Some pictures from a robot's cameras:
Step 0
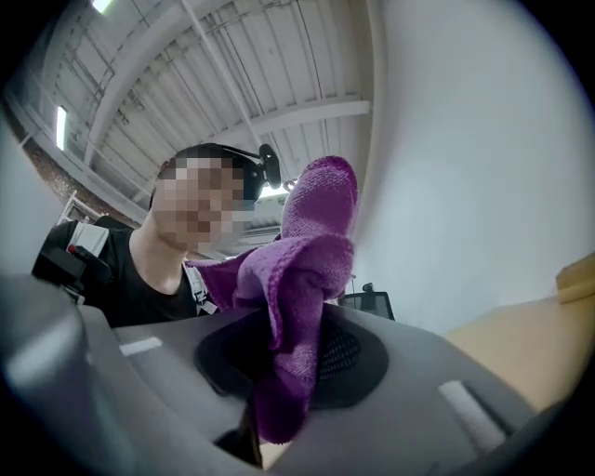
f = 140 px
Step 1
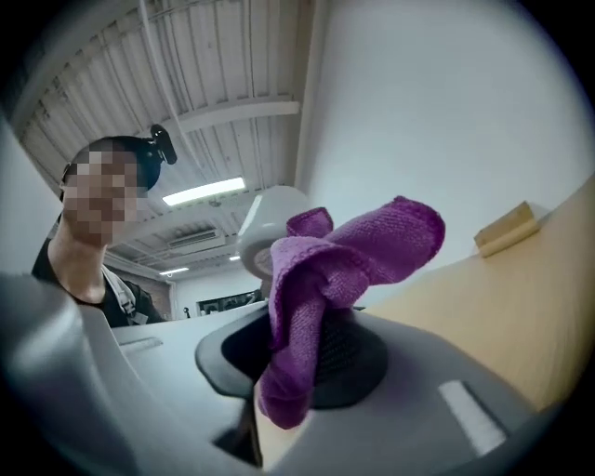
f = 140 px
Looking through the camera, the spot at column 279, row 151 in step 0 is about 2.02 metres away.
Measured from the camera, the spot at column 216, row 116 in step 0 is 1.43 metres away.
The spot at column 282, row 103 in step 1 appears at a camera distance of 1.21 metres.
